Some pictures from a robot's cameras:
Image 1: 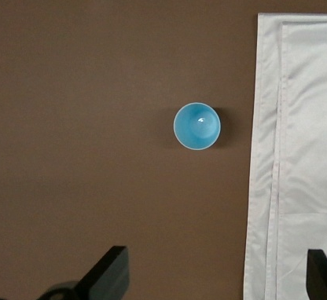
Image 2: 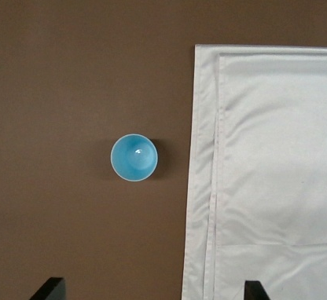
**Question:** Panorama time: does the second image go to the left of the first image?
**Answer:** no

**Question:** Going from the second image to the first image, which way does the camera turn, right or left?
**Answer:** left

